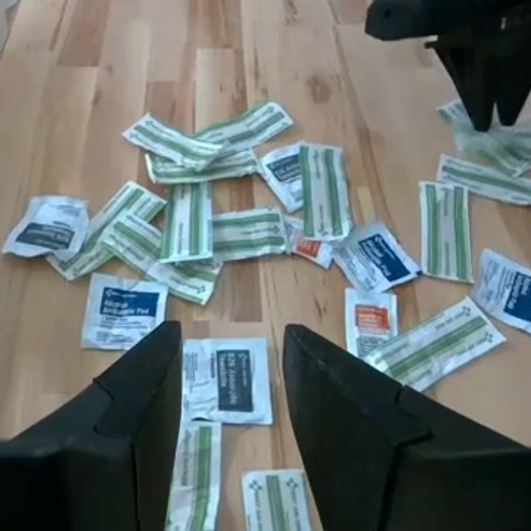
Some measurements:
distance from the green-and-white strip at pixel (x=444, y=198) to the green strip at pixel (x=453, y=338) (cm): 11.5
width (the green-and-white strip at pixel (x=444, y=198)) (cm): 3.5
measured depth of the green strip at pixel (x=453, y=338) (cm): 29.8
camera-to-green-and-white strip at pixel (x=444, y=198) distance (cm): 35.6
